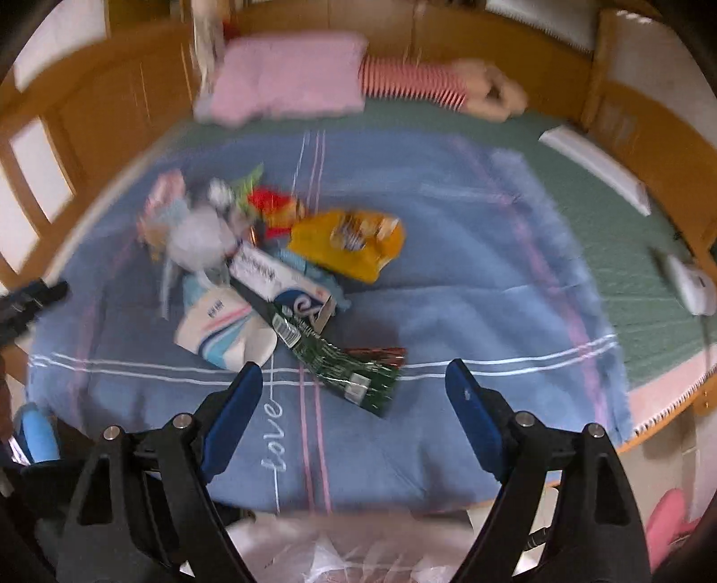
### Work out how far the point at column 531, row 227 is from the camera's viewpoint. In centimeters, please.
39.1

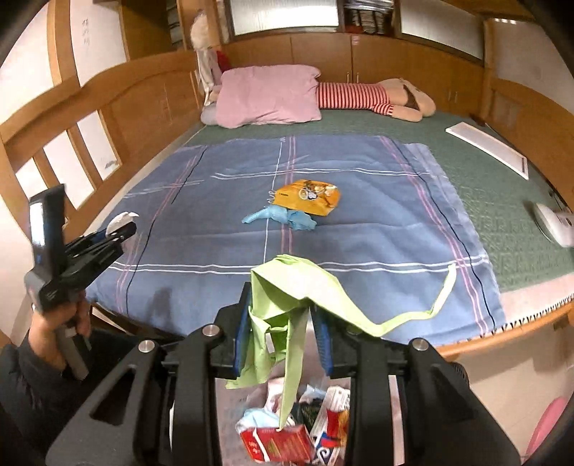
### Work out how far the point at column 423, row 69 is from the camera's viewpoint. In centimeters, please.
94.2

